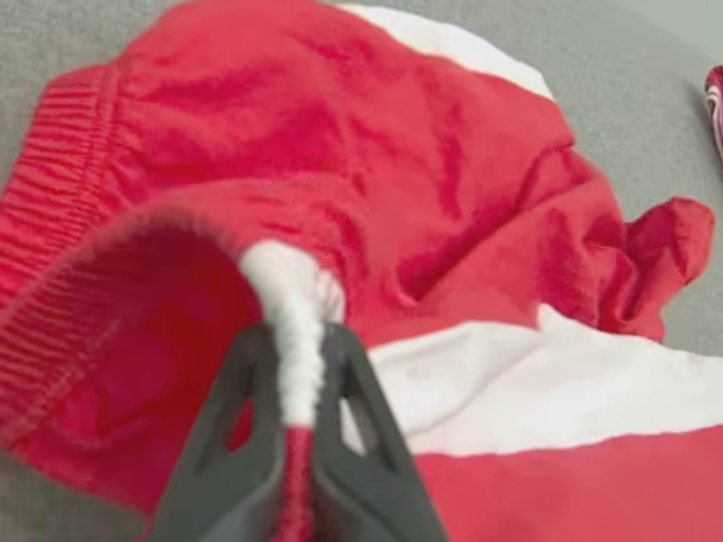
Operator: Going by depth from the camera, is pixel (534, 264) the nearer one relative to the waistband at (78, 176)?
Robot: No
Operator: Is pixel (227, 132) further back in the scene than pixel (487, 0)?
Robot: No
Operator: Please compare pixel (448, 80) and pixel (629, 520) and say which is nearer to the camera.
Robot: Pixel (629, 520)
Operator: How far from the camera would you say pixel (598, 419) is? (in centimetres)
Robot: 22.9 centimetres
